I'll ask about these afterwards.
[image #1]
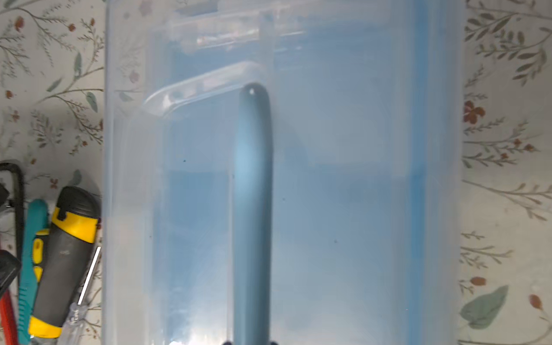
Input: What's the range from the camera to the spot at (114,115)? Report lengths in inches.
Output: About 10.9 in
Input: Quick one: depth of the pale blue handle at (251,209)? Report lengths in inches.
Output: About 2.9 in
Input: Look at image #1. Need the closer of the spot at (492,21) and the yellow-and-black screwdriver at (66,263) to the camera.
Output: The spot at (492,21)
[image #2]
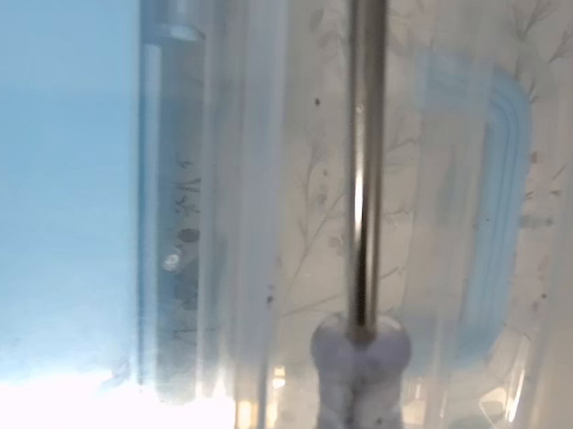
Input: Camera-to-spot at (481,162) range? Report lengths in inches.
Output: About 7.6 in
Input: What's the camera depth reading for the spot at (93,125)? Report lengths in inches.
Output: About 7.4 in
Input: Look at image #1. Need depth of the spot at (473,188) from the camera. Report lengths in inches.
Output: About 7.9 in
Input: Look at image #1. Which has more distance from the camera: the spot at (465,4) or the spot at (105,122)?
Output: The spot at (105,122)
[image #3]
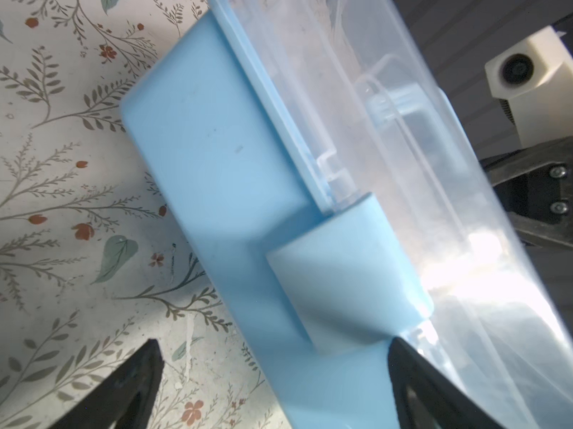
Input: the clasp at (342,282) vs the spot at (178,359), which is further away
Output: The spot at (178,359)
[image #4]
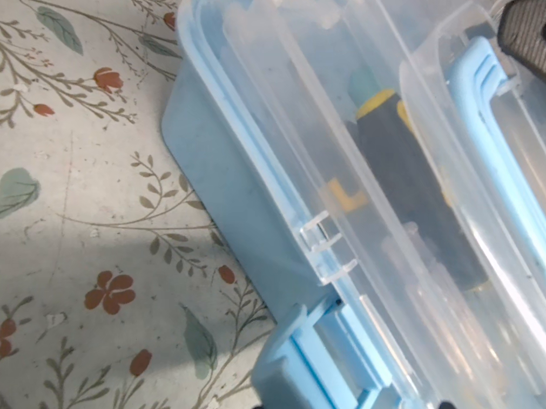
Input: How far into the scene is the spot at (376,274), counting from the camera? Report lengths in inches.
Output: About 4.7 in
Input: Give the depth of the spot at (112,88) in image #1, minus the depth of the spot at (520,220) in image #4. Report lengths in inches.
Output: 7.3 in
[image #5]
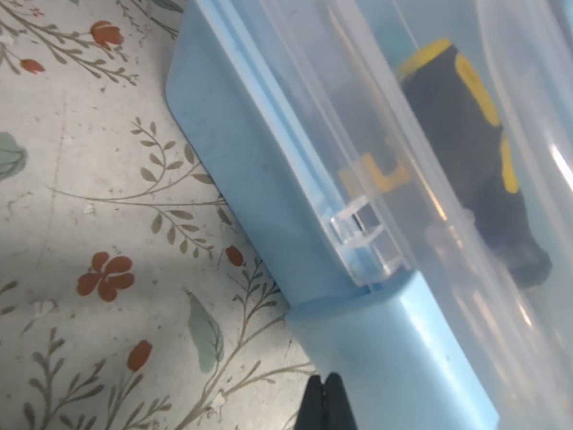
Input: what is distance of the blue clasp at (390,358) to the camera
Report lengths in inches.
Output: About 3.5 in
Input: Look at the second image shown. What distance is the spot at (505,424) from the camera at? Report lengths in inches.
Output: About 8.4 in
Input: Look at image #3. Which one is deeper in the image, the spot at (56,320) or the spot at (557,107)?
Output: The spot at (557,107)
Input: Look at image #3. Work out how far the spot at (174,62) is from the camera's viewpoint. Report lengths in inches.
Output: About 3.8 in
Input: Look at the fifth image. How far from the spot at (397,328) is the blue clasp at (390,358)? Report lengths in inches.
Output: About 0.4 in
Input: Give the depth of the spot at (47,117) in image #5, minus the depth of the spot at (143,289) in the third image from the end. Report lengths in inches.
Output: -1.5 in
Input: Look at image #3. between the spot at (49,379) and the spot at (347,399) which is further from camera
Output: The spot at (49,379)
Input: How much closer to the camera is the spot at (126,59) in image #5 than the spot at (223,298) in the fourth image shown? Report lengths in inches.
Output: 1.5 in
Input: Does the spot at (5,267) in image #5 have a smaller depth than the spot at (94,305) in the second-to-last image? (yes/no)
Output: Yes
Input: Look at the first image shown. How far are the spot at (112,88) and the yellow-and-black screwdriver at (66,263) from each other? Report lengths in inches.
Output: About 6.5 in
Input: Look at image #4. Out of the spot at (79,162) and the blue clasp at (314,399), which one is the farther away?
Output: The spot at (79,162)
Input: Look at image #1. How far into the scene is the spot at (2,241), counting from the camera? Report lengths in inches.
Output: About 12.2 in
